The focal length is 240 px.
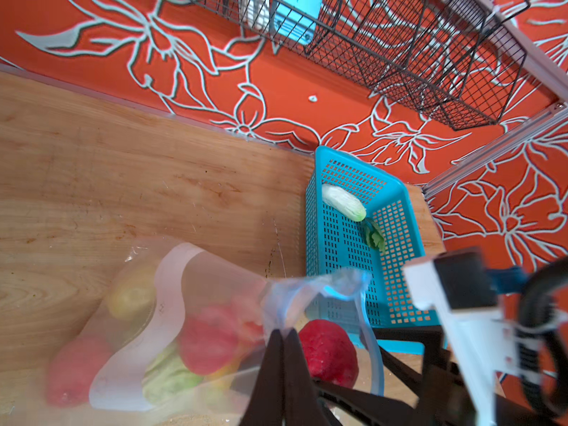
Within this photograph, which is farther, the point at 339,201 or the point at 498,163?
the point at 498,163

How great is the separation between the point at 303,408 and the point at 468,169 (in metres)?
0.931

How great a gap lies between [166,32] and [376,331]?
521mm

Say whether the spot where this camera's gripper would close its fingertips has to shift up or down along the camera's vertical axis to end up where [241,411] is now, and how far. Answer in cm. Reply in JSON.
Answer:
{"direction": "down", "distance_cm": 17.7}

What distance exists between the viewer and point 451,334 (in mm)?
152

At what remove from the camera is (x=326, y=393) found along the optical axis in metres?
0.178

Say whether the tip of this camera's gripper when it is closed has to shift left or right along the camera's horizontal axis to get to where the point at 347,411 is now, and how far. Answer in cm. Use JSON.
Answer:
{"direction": "right", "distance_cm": 4.3}

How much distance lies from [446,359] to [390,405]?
103 mm

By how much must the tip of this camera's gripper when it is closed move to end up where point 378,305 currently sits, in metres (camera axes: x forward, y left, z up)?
(0.429, -0.205, -0.138)

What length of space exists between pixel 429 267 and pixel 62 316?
40.9 cm

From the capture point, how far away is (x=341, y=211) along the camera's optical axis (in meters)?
0.579

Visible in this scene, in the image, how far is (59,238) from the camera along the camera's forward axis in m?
0.331

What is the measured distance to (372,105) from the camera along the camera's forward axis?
0.559m

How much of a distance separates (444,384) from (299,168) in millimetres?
499

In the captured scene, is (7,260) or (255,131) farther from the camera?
(255,131)

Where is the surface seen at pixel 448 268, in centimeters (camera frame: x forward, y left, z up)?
(15.4, -10.4, -3.3)

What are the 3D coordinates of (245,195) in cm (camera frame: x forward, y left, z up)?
(49.9, 8.0, 3.5)

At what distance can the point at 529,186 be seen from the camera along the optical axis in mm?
643

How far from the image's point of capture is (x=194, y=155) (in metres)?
0.486

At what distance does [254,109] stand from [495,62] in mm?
515

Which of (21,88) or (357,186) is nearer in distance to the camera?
(21,88)

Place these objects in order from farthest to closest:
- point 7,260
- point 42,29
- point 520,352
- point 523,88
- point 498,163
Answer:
point 498,163, point 523,88, point 42,29, point 7,260, point 520,352

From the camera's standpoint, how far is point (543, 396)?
0.141 m

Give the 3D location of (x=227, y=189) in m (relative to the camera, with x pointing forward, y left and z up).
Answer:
(0.486, 0.115, 0.047)

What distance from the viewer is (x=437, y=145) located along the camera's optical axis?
69.8cm

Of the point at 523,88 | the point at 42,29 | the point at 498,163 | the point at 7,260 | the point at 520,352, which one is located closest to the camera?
the point at 520,352

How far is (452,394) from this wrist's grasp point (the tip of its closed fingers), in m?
0.134
